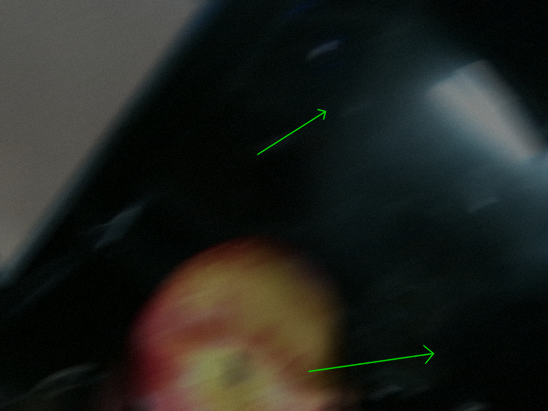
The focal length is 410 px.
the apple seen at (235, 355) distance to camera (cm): 12.9
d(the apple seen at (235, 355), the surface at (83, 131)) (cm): 16.5
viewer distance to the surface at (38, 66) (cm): 21.8
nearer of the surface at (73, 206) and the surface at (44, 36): surface at (73, 206)
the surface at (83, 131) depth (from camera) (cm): 22.9
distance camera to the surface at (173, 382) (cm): 13.0
